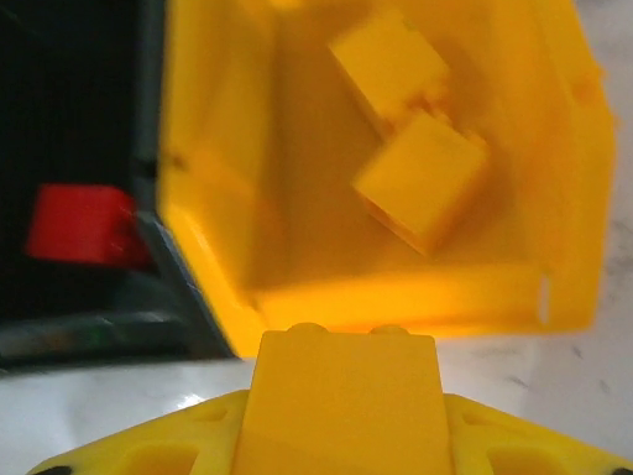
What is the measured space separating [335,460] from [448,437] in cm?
1.7

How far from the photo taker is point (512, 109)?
18.0 cm

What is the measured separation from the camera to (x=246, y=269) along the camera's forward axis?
6.52 inches

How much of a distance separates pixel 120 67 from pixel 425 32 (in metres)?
0.16

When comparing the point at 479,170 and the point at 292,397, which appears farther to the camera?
the point at 479,170

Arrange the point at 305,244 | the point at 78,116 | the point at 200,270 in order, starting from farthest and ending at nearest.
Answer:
the point at 78,116
the point at 305,244
the point at 200,270

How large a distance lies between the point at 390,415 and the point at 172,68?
0.417 feet

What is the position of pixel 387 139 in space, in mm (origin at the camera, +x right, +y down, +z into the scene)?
(29, -40, 199)

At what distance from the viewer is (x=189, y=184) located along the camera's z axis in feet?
0.47

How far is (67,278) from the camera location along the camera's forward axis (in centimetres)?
24.1

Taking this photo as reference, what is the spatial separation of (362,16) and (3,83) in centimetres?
17.0

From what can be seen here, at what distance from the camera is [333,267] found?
0.20m

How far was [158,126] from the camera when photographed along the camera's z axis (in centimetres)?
15.2

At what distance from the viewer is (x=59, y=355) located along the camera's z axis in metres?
0.20

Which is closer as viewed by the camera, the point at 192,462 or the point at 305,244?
the point at 192,462

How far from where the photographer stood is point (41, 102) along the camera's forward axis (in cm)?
25.0

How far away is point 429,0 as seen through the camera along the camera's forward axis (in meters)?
0.22

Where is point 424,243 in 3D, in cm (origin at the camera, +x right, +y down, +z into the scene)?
(3.9, 0.2, 17.3)

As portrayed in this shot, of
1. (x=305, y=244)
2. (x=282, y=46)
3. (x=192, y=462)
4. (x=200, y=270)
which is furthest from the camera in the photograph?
(x=282, y=46)

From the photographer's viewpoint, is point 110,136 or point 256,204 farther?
point 110,136

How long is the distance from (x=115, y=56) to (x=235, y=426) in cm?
24.8

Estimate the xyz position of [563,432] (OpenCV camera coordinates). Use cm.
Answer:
(8.7, 6.9, 16.7)

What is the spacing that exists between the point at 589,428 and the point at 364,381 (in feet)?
0.42
